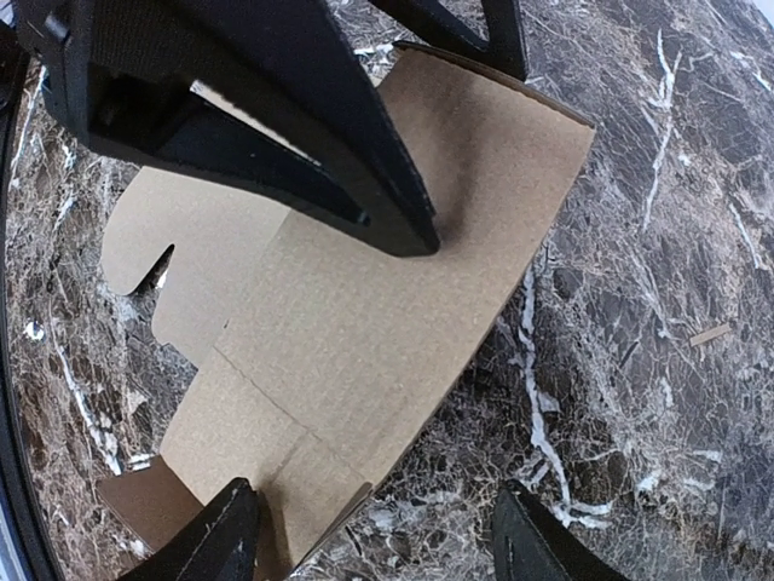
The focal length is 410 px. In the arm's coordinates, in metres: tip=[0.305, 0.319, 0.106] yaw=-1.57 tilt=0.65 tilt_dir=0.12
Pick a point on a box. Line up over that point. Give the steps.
Box: at (327, 344)
Spot straight below the gripper: (377, 501)
Gap right in the image ≈ -0.012 m
Gap up in the image ≈ 0.040 m
Image right, in the arm's axes = (cos(yaw), sin(yaw)) = (cos(-1.57), sin(-1.57)) = (0.001, -1.000)
Image up, in the arm's axes = (-sin(yaw), cos(yaw)) = (1.000, 0.001)
Move = gap right × image right + gap up × image up = -0.012 × (0.001, -1.000) + 0.040 × (1.000, 0.001) = (0.040, 0.012) m
Target = tip + move = (0.305, 0.319) + (0.040, 0.012) = (0.345, 0.331) m
Distance to move = √(0.040² + 0.012²) = 0.042 m
Lined up already (within 0.02 m)? 0.042 ≥ 0.02, so no
